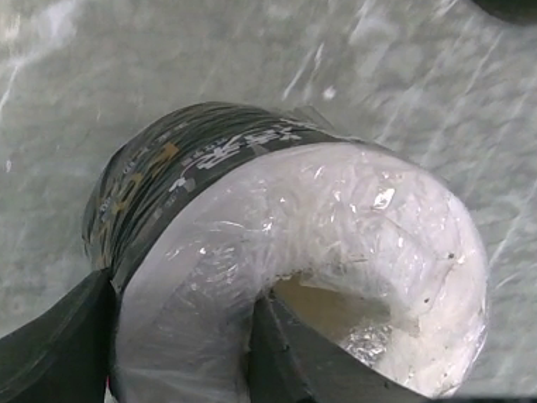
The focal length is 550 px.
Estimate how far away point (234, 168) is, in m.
0.13
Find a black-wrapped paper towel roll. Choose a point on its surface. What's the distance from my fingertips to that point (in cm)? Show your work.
Where the fingertips would meet: at (181, 287), depth ~ 14.9 cm
Black-wrapped paper towel roll: at (229, 203), depth ~ 12.6 cm
Ahead = object depth - fingertip depth = 12.6 - 14.9 = -2.3 cm
Right of the fingertips ~ 1.2 cm
Down from the fingertips ~ -2.2 cm
Distance = sqrt(ahead**2 + right**2 + down**2) = sqrt((-2.3)**2 + 1.2**2 + (-2.2)**2) = 3.4 cm
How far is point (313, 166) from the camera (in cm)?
12.9
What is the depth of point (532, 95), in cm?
28.7
